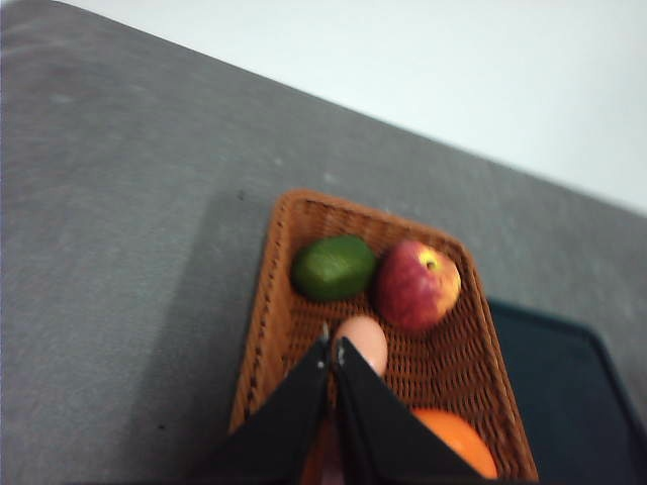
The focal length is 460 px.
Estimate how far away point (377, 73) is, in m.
0.694
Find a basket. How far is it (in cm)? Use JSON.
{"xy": [450, 369], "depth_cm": 38.3}
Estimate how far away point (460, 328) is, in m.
0.399
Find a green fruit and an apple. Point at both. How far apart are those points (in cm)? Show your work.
Green fruit: at (334, 268), depth ≈ 37.3 cm
Apple: at (417, 290), depth ≈ 37.3 cm
Offset in the image plane ≈ 7.0 cm
Depth offset = 37.3 - 37.3 = 0.0 cm
Straight-line distance = √(offset in the image plane² + depth offset²) = √(7.0² + 0.0²) = 7.0 cm
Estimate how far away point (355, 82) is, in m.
0.704
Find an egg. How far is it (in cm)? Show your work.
Pixel: (360, 328)
Edge pixels: (342, 324), (386, 354)
Span in the image = √((386 - 342)² + (354 - 324)²) = 53 px
Actual span ≈ 4.0 cm
Distance from the camera = focal length × actual span / span in the image = 460 × 4.0 / 53 = 34.7 cm
